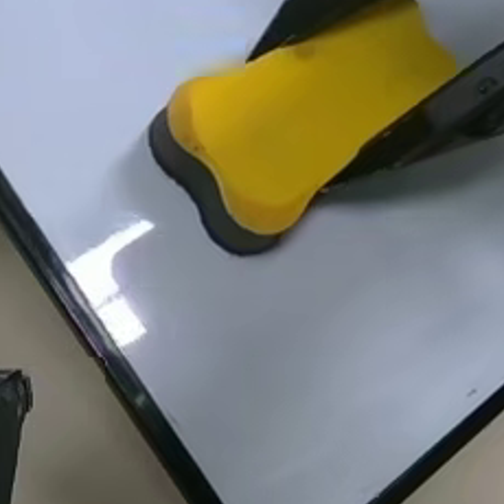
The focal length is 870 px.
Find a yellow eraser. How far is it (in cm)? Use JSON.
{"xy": [257, 134], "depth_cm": 17.0}
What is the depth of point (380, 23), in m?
0.183
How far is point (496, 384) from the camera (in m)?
0.198
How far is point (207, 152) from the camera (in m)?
0.165
